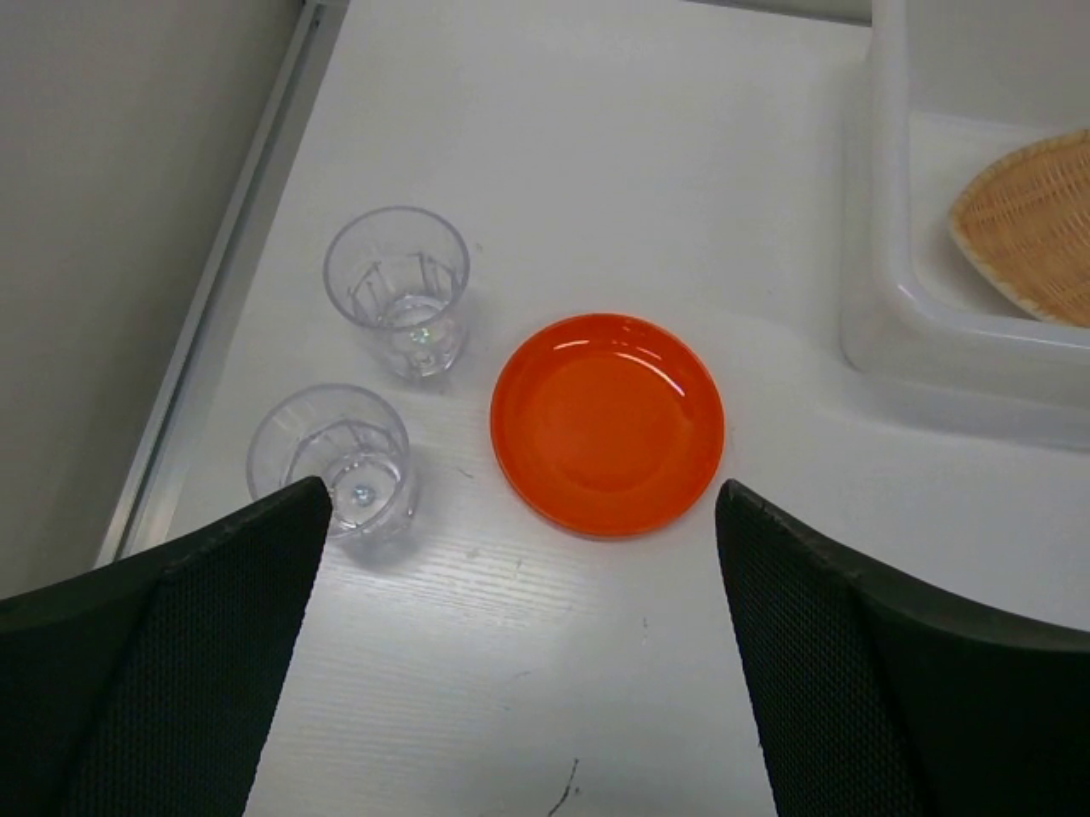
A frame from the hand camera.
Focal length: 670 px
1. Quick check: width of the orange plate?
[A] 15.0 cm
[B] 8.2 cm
A
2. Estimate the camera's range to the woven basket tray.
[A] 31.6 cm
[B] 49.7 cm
B
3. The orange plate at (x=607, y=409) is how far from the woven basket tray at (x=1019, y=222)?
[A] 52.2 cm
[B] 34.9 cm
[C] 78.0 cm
B
